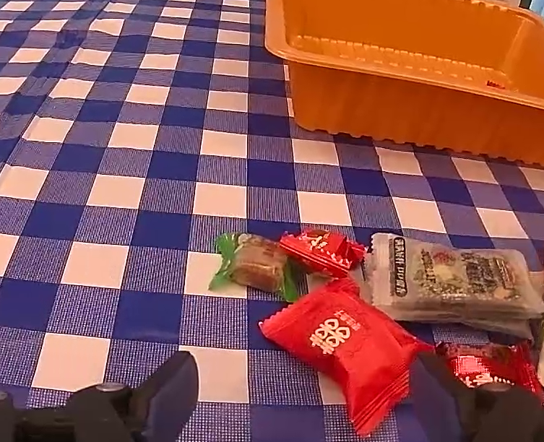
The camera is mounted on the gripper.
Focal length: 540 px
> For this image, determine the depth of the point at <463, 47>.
Approximately 47.7 centimeters.
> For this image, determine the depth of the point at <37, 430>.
Approximately 8.1 centimeters.
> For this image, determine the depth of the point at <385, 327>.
Approximately 20.1 centimeters.
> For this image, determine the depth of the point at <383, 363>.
Approximately 19.2 centimeters.
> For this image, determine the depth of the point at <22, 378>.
Approximately 18.9 centimeters.
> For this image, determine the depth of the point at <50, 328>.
Approximately 21.0 centimeters.
